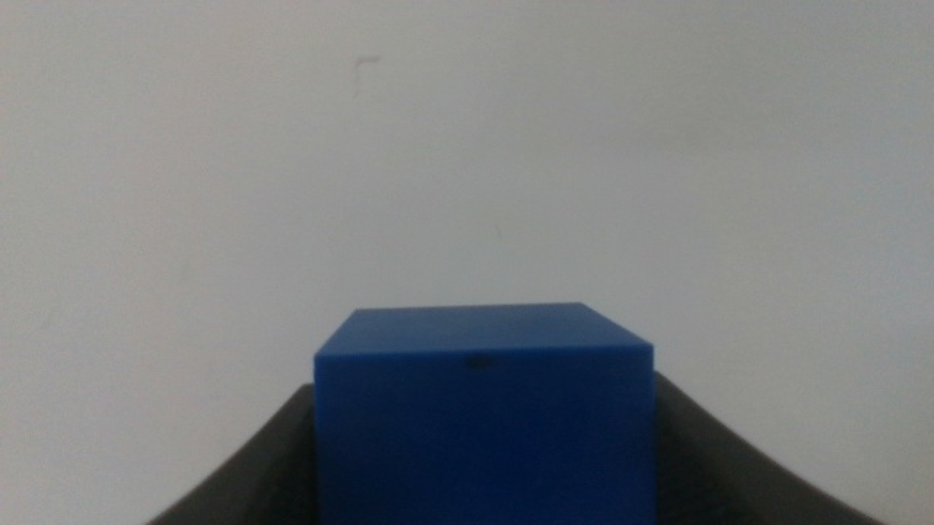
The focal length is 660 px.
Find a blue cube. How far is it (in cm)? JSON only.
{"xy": [485, 401], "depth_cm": 10.8}
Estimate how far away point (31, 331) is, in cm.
23.3
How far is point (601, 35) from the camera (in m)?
0.23
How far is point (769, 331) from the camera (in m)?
0.23
